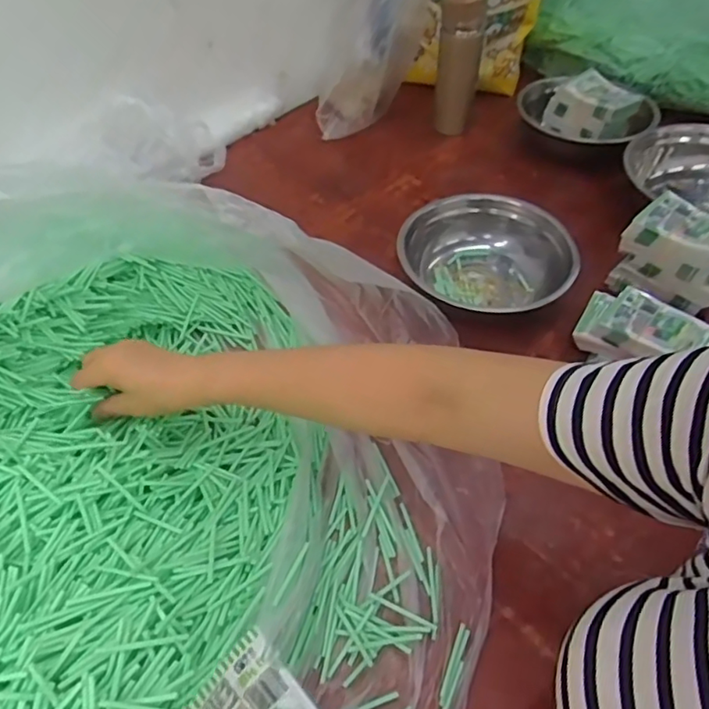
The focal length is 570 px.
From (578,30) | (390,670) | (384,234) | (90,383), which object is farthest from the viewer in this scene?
(578,30)

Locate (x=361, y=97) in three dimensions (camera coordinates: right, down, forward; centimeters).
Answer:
(1.3, -44.0, 98.4)

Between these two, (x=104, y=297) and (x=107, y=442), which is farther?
(x=104, y=297)

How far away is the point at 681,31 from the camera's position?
0.954m

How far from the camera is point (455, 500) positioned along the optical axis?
51.5 centimetres

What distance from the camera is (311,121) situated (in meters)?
0.944

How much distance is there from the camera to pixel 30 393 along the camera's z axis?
538 mm

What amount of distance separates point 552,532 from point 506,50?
32.93 inches

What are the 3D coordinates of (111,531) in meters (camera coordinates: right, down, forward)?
(-0.196, 0.143, 0.463)

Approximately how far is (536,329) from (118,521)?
1.596ft

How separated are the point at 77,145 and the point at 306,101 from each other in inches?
15.41

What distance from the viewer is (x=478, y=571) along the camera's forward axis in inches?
19.11

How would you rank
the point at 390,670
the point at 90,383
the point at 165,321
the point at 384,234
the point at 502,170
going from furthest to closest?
the point at 502,170
the point at 384,234
the point at 165,321
the point at 90,383
the point at 390,670

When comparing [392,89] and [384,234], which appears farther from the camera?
[392,89]

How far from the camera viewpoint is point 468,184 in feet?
2.972

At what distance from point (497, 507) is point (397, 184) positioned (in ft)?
1.787

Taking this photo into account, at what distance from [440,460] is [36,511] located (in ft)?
1.124

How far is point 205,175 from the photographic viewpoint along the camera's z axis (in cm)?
86.5

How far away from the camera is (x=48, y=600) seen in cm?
40.4

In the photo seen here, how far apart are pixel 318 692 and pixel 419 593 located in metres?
0.109

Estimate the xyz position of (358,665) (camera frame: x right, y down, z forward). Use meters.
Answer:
(0.003, 0.241, 0.445)

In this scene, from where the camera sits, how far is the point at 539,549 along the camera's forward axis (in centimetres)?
50.6

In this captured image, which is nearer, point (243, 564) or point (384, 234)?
point (243, 564)
